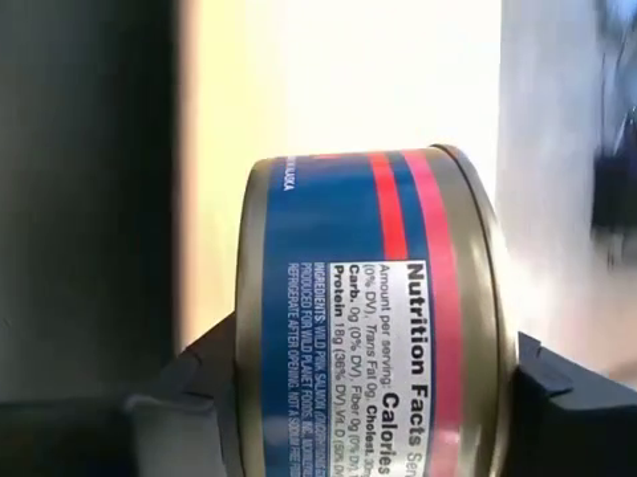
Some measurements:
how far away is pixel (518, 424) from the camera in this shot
Somewhere near 6.6 centimetres.

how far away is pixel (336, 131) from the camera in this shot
Somewhere near 19.9 centimetres.

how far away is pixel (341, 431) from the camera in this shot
Somewhere near 6.9 centimetres.

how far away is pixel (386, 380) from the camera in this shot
Somewhere near 6.9 centimetres.

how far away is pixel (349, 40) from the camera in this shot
Somewhere near 20.0 centimetres.

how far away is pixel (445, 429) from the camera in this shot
Somewhere near 7.0 centimetres.

